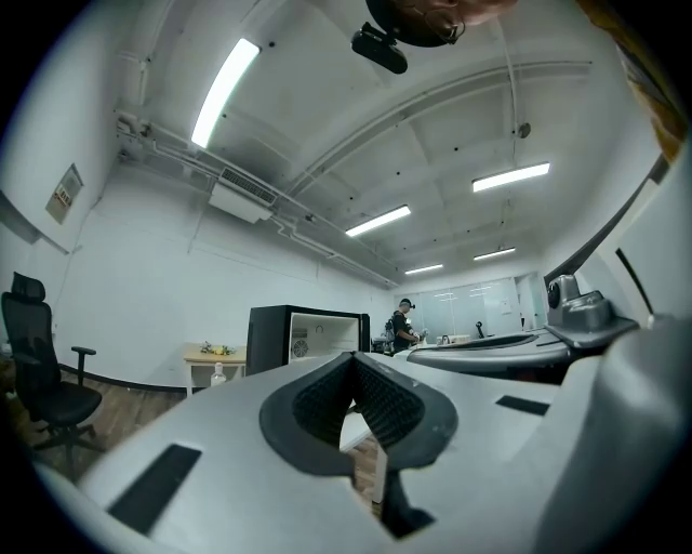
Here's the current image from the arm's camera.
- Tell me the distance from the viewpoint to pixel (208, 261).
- 6.6 feet
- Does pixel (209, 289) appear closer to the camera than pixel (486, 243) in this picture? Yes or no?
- Yes
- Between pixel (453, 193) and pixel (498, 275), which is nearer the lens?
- Pixel (453, 193)
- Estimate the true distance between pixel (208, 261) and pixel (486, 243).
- 23.1 feet
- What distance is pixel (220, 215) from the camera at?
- 7.3 feet
